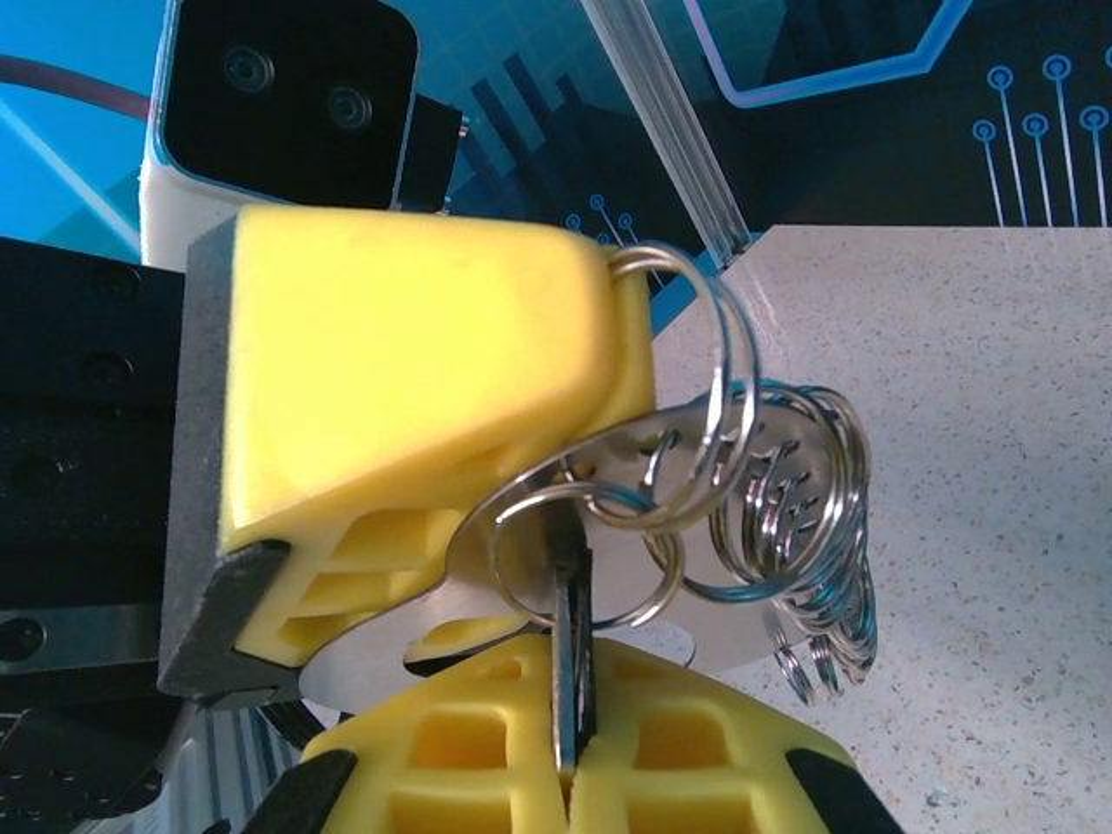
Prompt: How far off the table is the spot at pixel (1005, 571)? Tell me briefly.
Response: Its height is 0.0 centimetres.

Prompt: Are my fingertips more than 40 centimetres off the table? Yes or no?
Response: No

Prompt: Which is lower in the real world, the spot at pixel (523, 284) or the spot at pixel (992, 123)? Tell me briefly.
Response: The spot at pixel (992, 123) is lower.

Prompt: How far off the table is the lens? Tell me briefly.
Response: The camera is at 35.7 centimetres.

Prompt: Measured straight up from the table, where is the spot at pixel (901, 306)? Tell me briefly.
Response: It's 0.0 centimetres up.

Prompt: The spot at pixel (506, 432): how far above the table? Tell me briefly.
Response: Its height is 33.0 centimetres.

